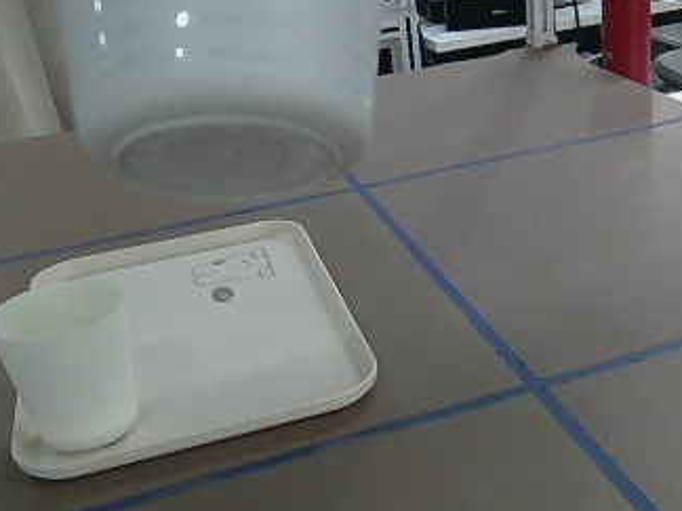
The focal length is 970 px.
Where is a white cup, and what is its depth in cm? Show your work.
Location: (62, 333)
Endpoints: (43, 288), (113, 439)
Size in the image = sqrt((113 - 43)^2 + (439 - 288)^2) = 166 px
Physical size ≈ 10.1 cm
Depth = focal length * physical size / size in the image = 970 * 10.1 / 166 = 59.0 cm
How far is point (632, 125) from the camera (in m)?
1.05
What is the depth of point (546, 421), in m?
0.57
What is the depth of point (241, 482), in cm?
54.2
